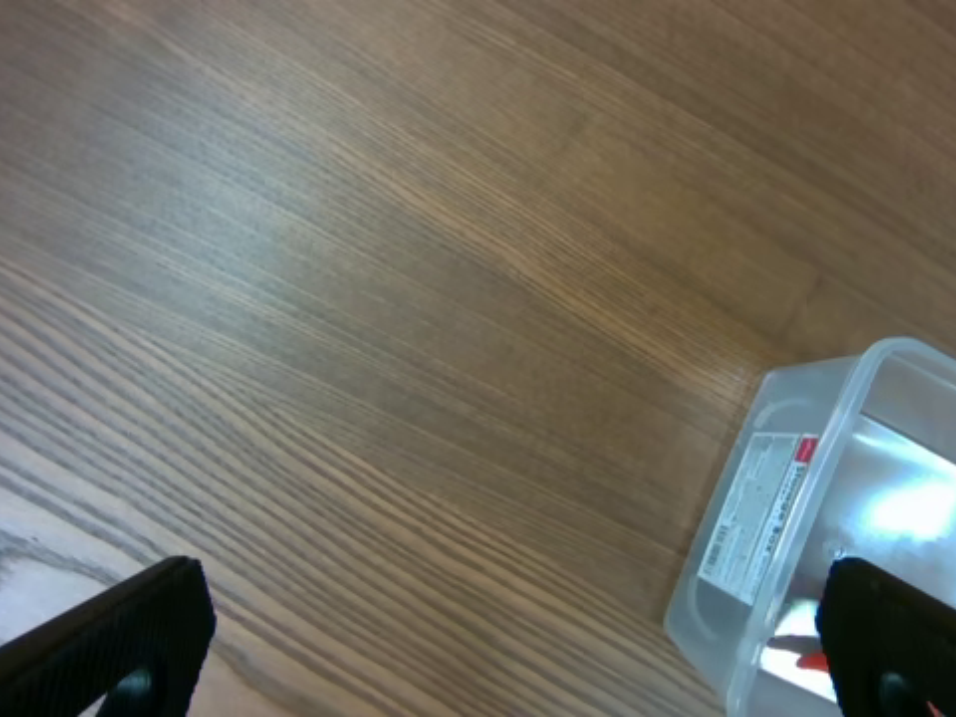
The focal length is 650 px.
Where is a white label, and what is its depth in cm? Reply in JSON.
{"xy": [773, 461], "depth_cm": 30.6}
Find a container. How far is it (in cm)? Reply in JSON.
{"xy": [907, 469], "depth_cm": 38.2}
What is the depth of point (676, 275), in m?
0.361
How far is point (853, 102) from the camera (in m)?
0.388
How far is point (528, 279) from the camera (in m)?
0.346
